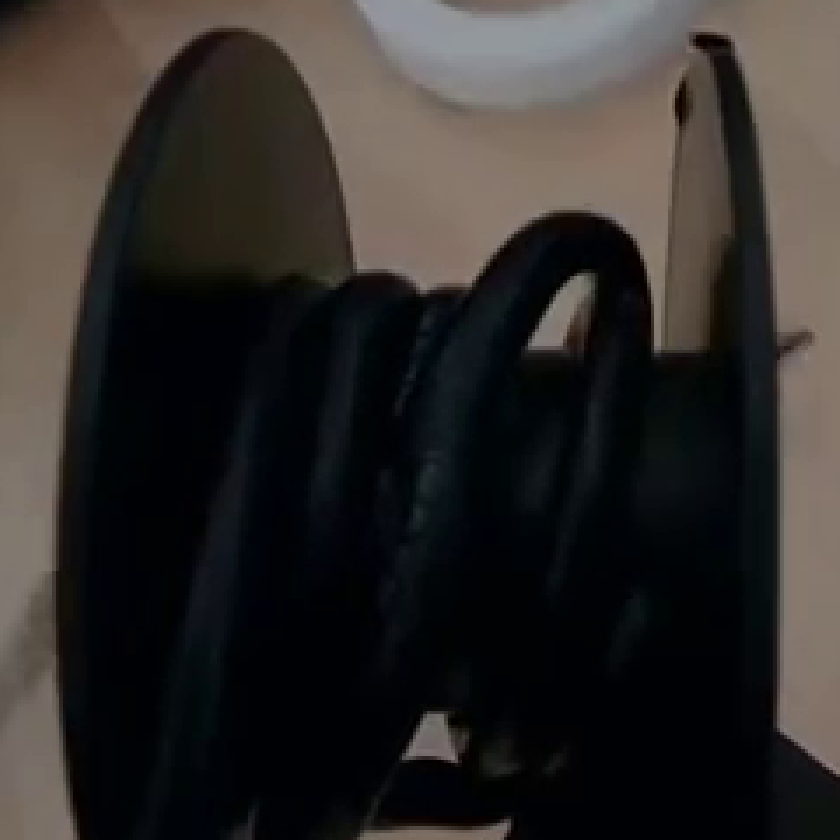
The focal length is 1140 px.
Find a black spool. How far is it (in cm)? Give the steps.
Pixel: (400, 523)
Edge pixels: (61, 504), (775, 504)
Size in the image = 775 − 61 = 714 px
True size ≈ 4.8 cm
Distance from the camera = focal length × true size ÷ size in the image = 1140 × 4.8 ÷ 714 = 7.7 cm
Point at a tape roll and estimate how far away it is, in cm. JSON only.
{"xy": [533, 57], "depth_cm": 29.9}
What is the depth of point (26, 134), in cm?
35.1
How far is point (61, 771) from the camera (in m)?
0.280
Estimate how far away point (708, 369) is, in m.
0.085
